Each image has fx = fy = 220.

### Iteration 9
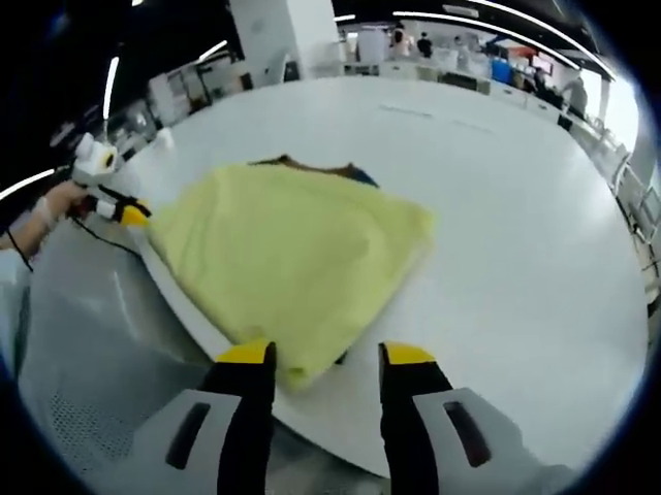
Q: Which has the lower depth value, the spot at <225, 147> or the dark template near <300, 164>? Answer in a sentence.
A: The nearer to the camera, of the spot at <225, 147> and the dark template near <300, 164>, is the dark template near <300, 164>.
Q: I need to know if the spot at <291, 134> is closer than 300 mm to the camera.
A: no

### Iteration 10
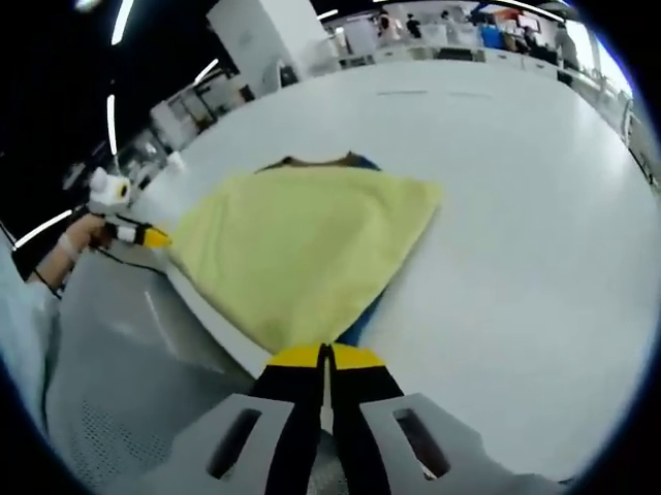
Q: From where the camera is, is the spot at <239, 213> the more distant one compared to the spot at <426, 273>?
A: yes
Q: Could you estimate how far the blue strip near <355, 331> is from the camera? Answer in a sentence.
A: The picture puts the blue strip near <355, 331> at a depth of 134 mm.
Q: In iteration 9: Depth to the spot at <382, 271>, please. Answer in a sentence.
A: The spot at <382, 271> sits 171 mm from the camera.
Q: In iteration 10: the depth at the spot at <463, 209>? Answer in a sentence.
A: The depth of the spot at <463, 209> is 164 mm.
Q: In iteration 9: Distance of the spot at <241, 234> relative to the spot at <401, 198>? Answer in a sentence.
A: Going straight from the spot at <401, 198> to the spot at <241, 234> covers 180 mm.
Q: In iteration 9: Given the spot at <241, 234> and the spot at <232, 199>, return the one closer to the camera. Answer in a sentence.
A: In the depth comparison of the spot at <241, 234> and the spot at <232, 199>, the closer one is the spot at <241, 234>.
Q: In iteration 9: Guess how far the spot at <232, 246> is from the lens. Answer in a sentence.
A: The distance from the camera to the spot at <232, 246> is 219 mm.
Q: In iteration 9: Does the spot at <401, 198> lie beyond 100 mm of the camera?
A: yes
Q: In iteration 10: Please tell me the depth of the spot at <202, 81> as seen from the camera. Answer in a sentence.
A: The distance between the lens and the spot at <202, 81> is 4313 mm.
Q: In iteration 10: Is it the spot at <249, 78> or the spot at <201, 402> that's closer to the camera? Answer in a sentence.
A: In the comparison between the spot at <249, 78> and the spot at <201, 402>, the closer to the camera is the spot at <201, 402>.
